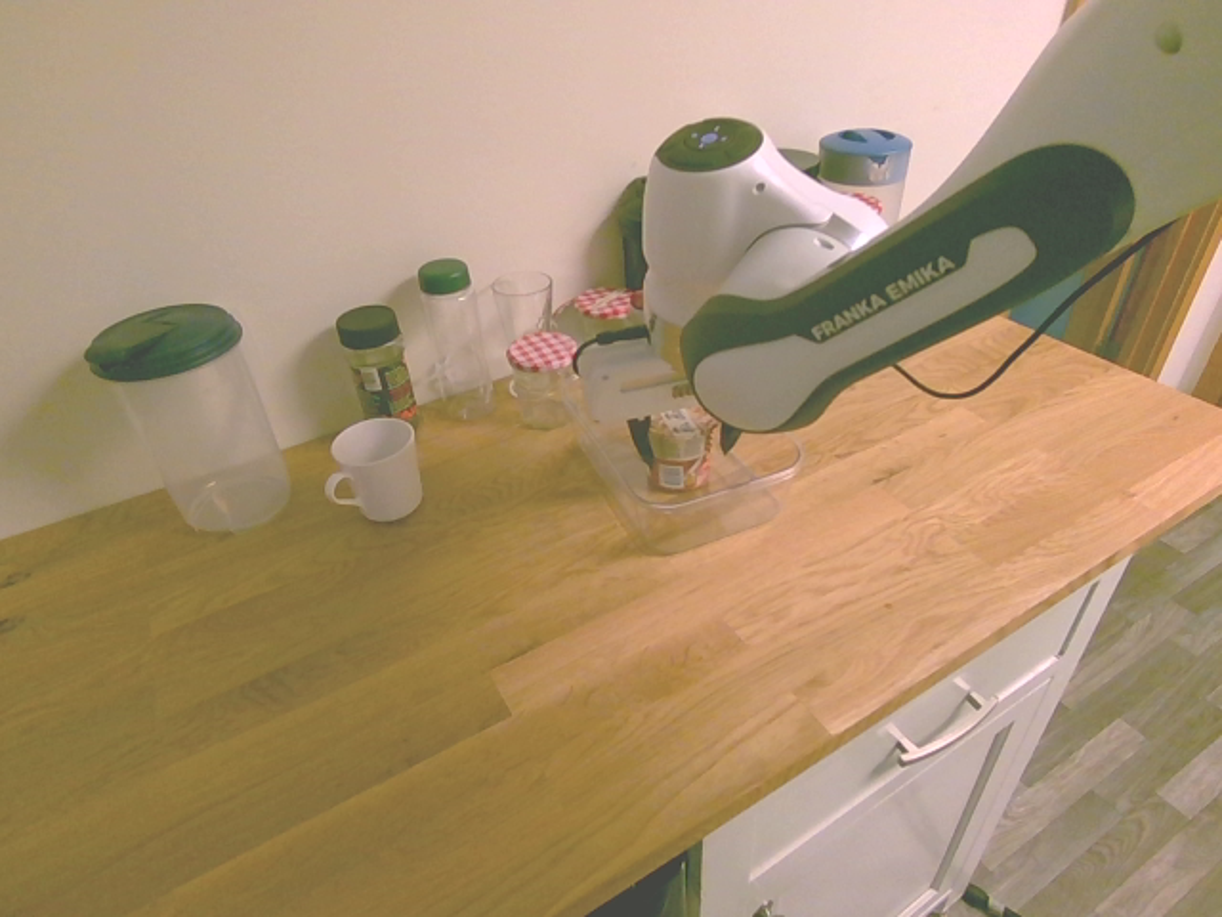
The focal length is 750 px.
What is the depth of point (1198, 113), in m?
0.292
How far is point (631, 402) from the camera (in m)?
0.657
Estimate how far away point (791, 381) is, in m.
0.433
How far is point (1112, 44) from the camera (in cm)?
30.3
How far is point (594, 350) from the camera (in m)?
0.617
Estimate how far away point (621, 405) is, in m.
0.658
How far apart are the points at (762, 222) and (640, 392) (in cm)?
19.9
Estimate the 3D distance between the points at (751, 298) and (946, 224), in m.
0.123
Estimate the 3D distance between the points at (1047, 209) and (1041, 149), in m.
0.024
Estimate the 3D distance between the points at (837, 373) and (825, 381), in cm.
0.8
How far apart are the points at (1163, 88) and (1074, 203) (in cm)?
4.8
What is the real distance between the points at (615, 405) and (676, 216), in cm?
20.1
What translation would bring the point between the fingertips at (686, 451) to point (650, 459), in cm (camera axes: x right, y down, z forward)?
-3.8, 0.8, -2.1
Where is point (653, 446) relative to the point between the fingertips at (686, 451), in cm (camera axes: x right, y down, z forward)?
-3.5, -0.5, -3.8
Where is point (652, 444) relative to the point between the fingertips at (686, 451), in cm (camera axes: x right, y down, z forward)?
-3.7, -0.7, -4.2
